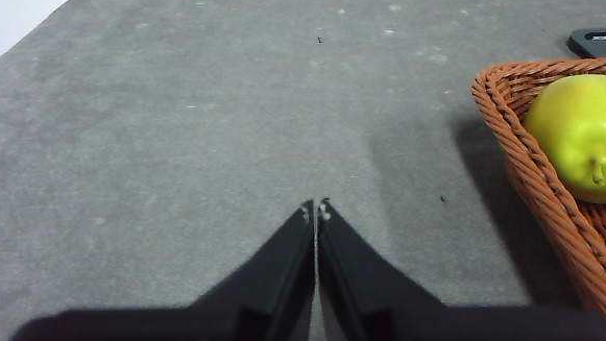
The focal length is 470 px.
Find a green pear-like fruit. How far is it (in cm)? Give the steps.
Location: (584, 119)
Endpoints: (582, 75), (582, 200)
Apparent size = 200 - 75 = 125 px
True size ~ 6.7 cm
Depth = focal length * true size / apparent size = 470 * 6.7 / 125 = 25.2 cm
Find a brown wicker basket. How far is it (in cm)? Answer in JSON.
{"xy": [596, 239], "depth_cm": 18.7}
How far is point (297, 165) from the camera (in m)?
0.33
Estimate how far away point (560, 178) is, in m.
0.24
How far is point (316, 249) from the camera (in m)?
0.12
